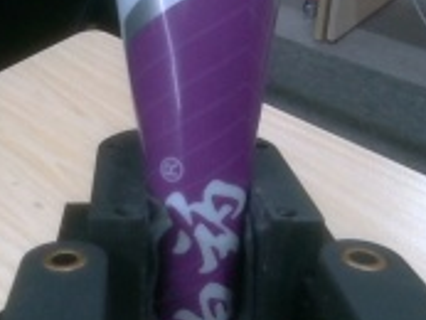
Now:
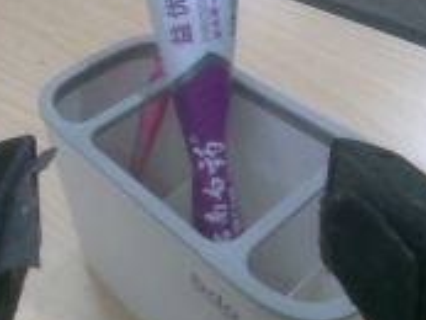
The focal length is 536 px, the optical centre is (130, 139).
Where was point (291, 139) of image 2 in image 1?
out of view
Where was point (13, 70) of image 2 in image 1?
[6, 213]
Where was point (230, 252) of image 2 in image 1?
out of view
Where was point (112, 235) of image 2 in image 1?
out of view
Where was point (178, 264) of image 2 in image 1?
out of view
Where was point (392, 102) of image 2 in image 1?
out of view
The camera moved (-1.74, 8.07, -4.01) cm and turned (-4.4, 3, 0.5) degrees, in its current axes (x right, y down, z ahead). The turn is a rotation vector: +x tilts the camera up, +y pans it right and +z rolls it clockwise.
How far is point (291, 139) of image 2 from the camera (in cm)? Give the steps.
Same point in image 1: out of view, so can't triangulate
Depth by eye ≈ 21.6 cm
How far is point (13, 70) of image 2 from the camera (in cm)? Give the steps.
Same point in image 1: (6, 213)
Lens distortion: small
With the camera's turn undone = (6, 213) rotated by (4.4, -3, -0.5) degrees = (-22, 173)
Disparity in y = 173 - 70 = 103 px
Pixels from centre = 173 - 139 = 34 px
Depth = (focal length · move down - pixels from centre · move ahead) / disparity = (536 · 8.07 - 34 · (-4.01)) / 103 = (4325.52 - (-136.34)) / 103 = 4461.86 / 103 = 43.3 cm
